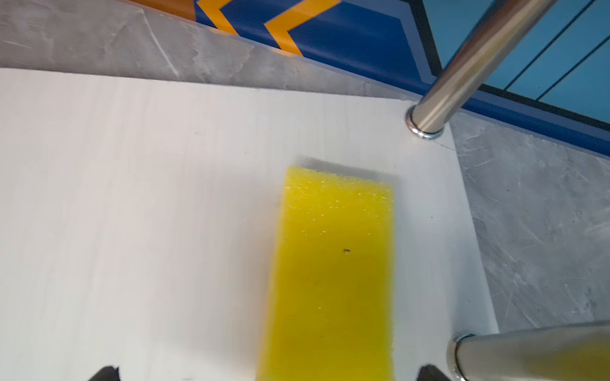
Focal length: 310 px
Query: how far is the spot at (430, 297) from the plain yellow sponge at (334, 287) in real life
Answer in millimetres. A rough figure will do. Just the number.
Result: 70
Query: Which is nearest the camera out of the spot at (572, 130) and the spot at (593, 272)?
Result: spot at (593, 272)
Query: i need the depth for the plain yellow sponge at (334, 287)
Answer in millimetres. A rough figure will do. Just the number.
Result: 165
